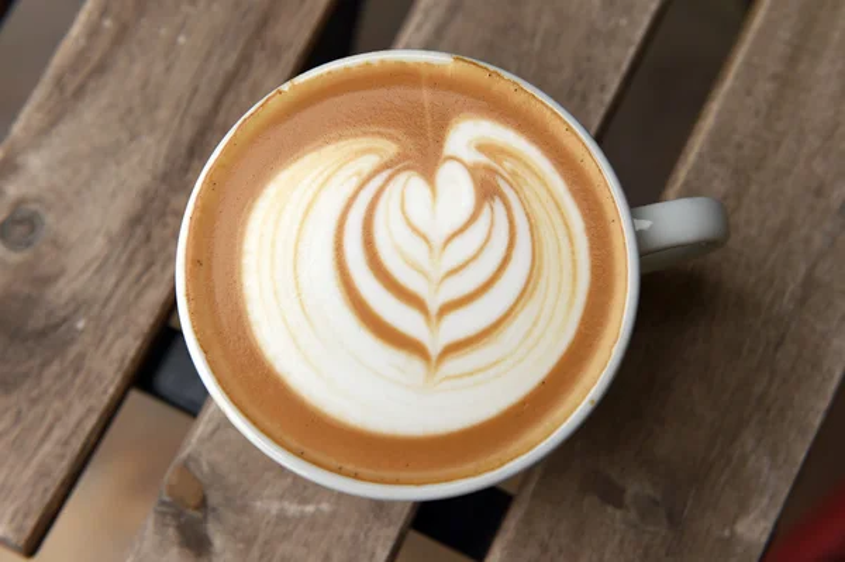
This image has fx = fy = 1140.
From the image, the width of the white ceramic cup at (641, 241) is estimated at 9.5 cm.
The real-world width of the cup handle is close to 1.3 cm.
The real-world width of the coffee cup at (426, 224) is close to 9.5 cm.
